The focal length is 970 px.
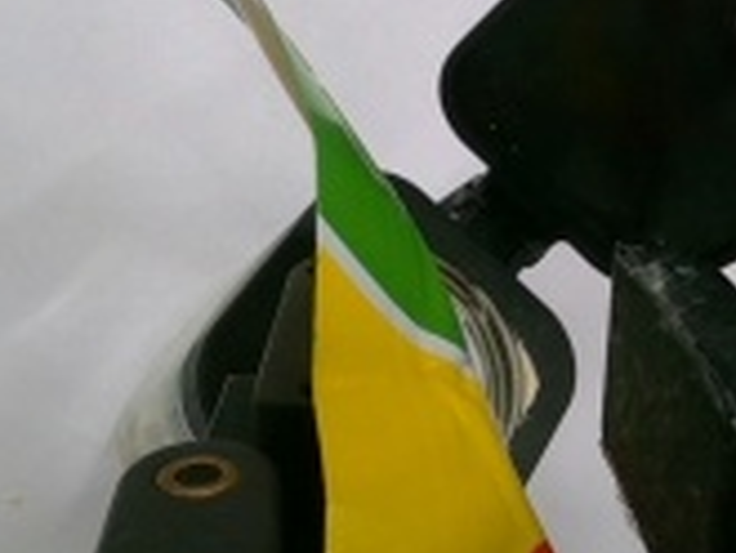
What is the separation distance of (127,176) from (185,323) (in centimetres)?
4.5

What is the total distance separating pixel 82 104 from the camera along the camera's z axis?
0.278 m

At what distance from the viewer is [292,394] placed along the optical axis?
89 mm

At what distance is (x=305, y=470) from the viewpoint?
0.087 meters

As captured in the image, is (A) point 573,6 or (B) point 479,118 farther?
(B) point 479,118

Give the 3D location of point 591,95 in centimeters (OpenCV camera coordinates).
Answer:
(4.4, -3.6, 19.2)

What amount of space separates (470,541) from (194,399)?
11.9 centimetres

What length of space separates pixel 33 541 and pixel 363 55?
0.182m

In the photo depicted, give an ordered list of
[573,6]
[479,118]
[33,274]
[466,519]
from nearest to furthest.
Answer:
[466,519] → [573,6] → [479,118] → [33,274]

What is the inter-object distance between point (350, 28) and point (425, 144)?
0.046 metres

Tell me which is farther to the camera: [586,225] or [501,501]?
[586,225]

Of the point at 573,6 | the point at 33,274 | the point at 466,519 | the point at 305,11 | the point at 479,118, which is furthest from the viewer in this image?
the point at 305,11

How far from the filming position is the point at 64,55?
0.280 m

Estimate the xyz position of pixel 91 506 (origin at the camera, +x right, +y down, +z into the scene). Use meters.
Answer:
(-0.071, 0.059, 0.248)

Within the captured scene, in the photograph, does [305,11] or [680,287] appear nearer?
[680,287]

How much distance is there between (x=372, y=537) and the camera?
0.254 feet

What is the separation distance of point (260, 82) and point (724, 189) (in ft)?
0.526

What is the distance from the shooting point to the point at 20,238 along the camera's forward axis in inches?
10.24

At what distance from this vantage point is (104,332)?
26.3 cm

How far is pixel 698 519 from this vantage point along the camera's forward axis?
83 mm

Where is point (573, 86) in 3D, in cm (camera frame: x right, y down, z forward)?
(4.1, -3.8, 19.3)

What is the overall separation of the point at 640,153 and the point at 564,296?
142 mm

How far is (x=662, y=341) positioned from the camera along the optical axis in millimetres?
93
